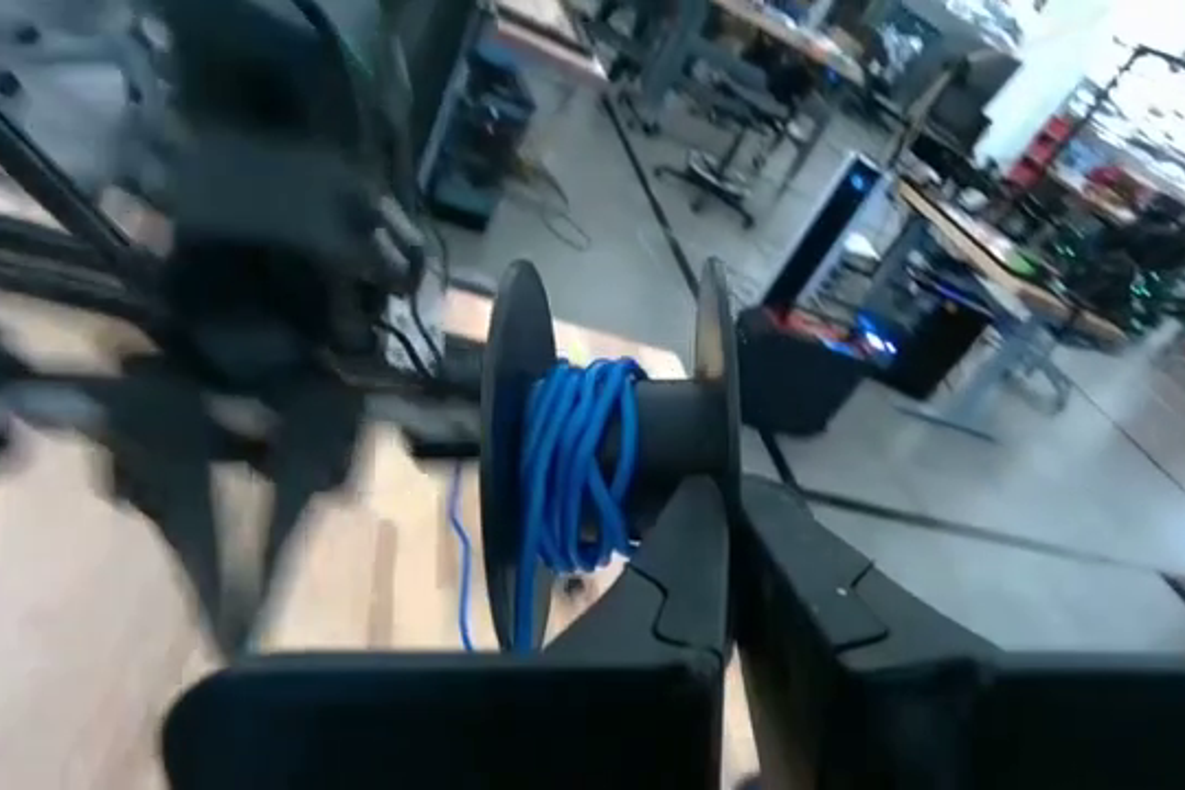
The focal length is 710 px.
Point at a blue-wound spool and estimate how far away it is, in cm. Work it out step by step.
Position in the image: (580, 393)
Edge pixels: (522, 501), (621, 507)
Size in the image = sqrt((621 - 522)^2 + (507 - 501)^2) = 99 px
Physical size ≈ 1.6 cm
Distance from the camera = focal length * physical size / size in the image = 710 * 1.6 / 99 = 11.5 cm
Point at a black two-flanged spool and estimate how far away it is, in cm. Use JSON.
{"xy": [687, 407], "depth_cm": 11.7}
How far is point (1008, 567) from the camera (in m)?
2.598
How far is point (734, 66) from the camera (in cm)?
414.1
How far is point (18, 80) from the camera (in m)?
2.036
